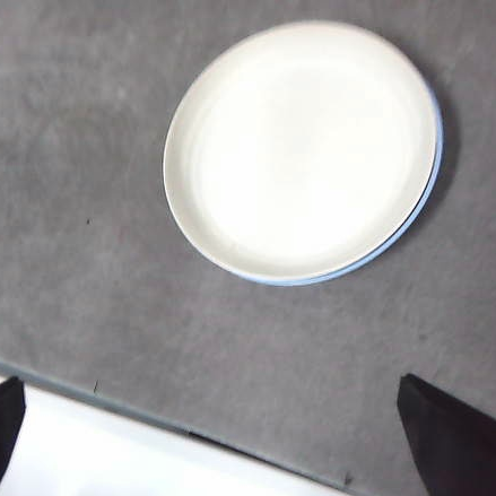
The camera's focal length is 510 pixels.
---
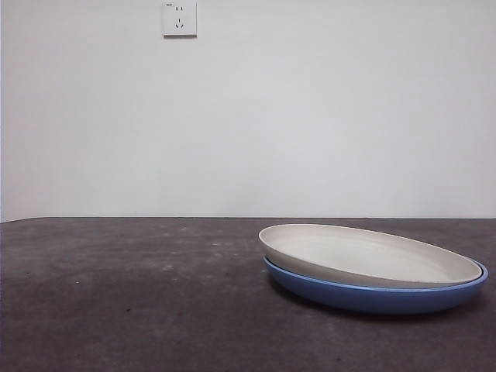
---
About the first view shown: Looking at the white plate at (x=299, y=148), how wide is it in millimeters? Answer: Somewhere near 204 mm.
